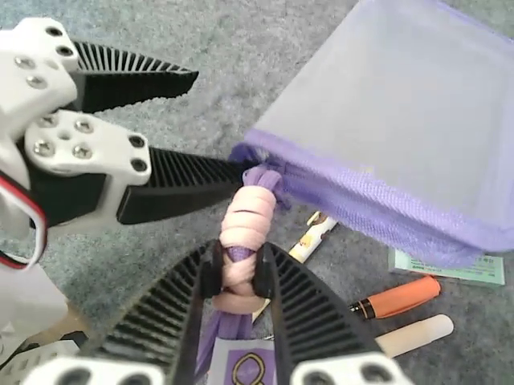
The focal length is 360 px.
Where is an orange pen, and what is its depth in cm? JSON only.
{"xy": [397, 300], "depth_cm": 20.5}
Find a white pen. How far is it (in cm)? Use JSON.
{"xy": [320, 222], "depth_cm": 22.7}
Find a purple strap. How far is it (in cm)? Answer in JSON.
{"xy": [226, 325], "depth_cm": 12.6}
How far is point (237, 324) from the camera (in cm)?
12.6
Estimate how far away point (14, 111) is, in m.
0.10
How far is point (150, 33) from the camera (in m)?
0.31
